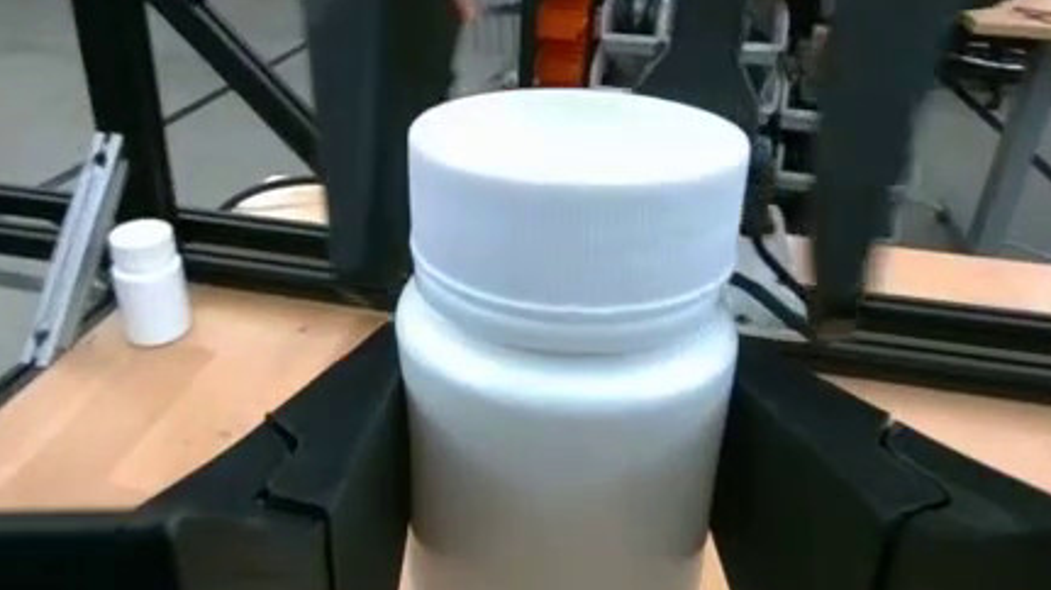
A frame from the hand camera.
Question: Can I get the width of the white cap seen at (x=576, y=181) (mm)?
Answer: 32

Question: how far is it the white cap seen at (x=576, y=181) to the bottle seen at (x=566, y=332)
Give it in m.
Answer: 0.015

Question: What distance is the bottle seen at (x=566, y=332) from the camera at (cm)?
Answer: 7.5

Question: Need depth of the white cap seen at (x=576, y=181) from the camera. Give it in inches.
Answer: 2.8

